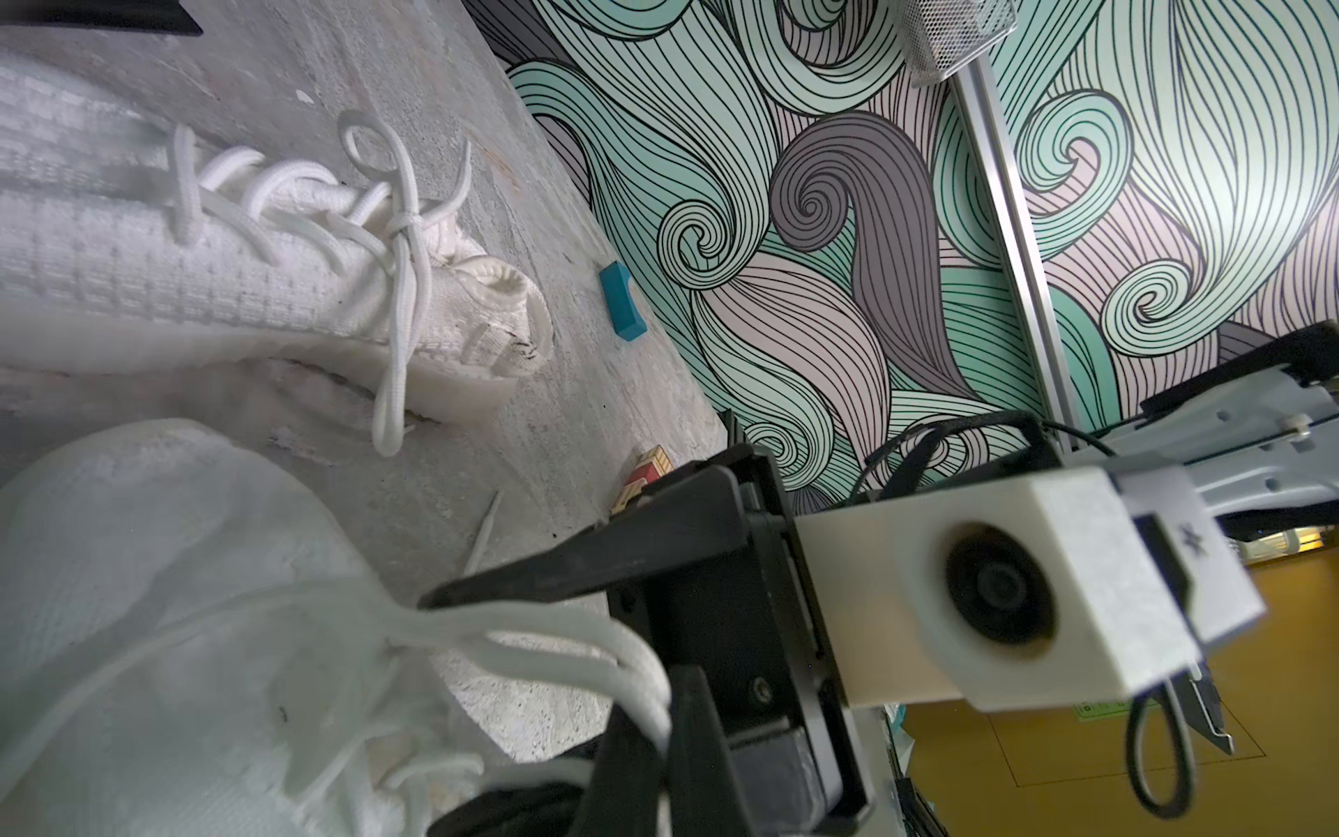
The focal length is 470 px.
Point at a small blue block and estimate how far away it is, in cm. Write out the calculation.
Pixel: (630, 326)
Endpoints: (610, 264), (633, 338)
Size in the image = √((633 − 610)² + (338 − 264)²) = 77 px
Actual size ≈ 8.0 cm
Distance = focal length × actual size ÷ size in the image = 470 × 8.0 ÷ 77 = 48.8 cm
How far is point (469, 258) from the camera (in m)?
0.199
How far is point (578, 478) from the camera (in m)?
0.330
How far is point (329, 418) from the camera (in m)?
0.197
